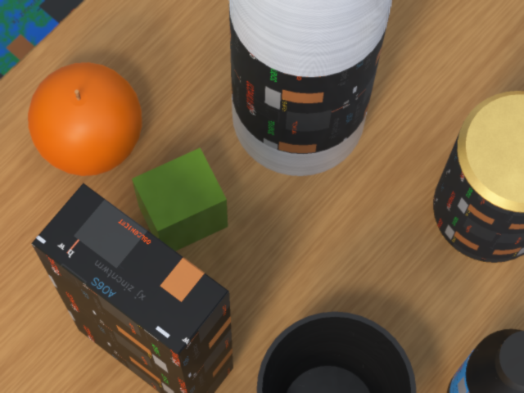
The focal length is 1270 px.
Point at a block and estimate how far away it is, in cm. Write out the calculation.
Pixel: (182, 201)
Endpoints: (145, 218), (218, 184)
Apparent span = √((218 − 145)² + (218 − 184)²) = 81 px
True span ≈ 5.1 cm
Depth = focal length × true span / apparent span = 1270 × 5.1 / 81 = 80.0 cm
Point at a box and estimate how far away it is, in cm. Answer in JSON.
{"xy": [137, 296], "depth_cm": 61.0}
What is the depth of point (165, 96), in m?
0.847
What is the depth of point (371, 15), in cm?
63.9
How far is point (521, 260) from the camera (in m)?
0.813
